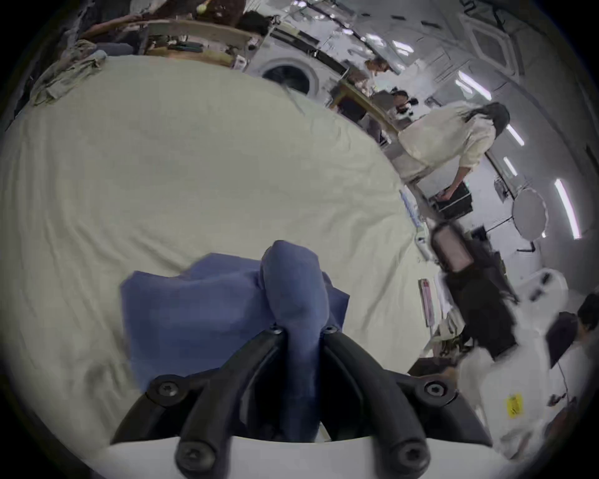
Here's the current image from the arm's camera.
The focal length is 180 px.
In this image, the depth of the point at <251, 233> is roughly 22.9 cm.
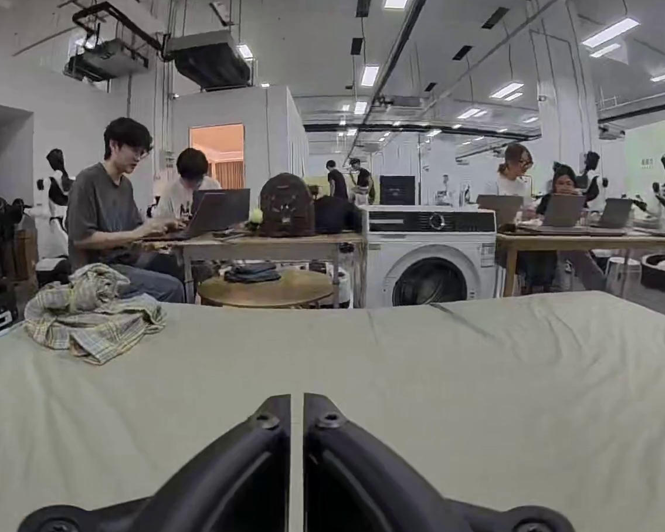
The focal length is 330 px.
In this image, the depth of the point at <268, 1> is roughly 503.0 cm.
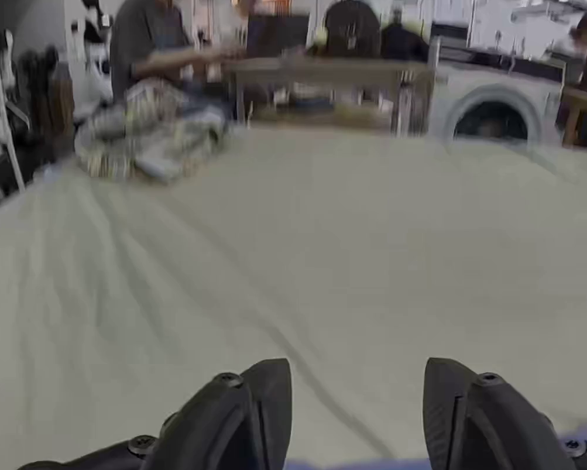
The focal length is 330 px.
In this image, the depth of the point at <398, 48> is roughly 118.2 cm.
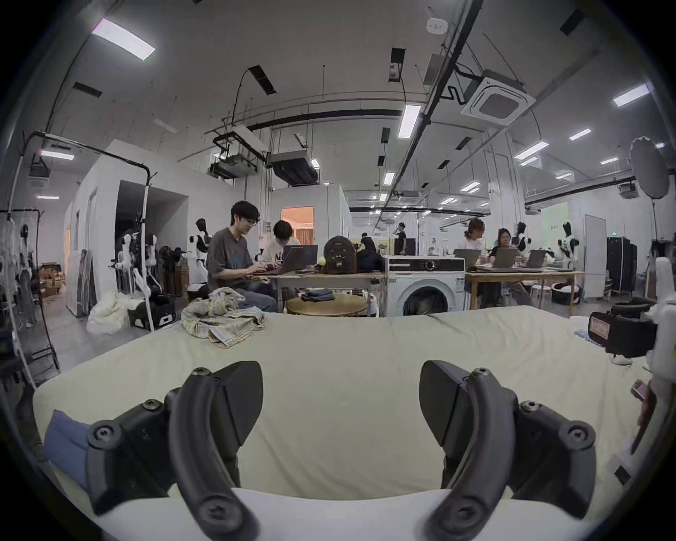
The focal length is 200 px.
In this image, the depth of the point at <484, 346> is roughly 52.4 cm.
